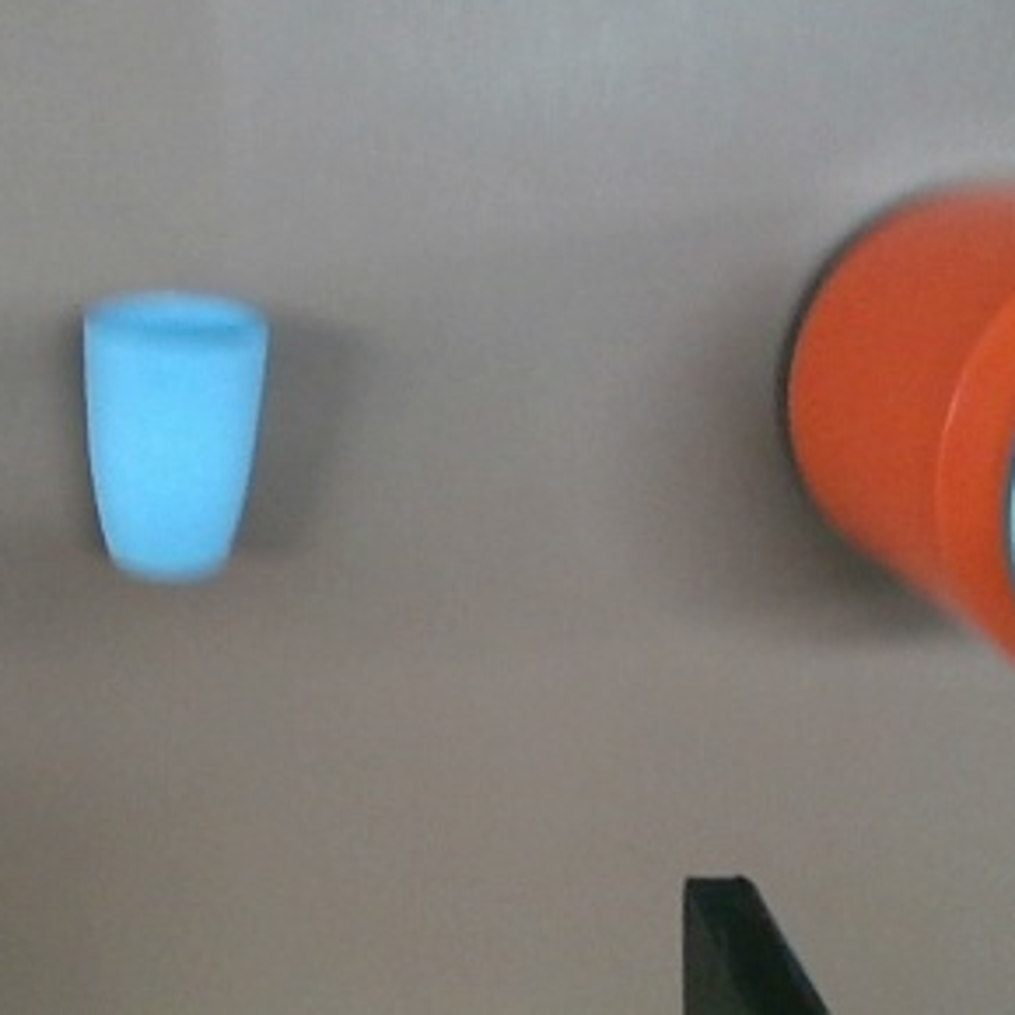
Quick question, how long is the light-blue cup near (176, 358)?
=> 4.9 inches
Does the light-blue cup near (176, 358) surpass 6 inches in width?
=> No
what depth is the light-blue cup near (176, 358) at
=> 21.5 inches
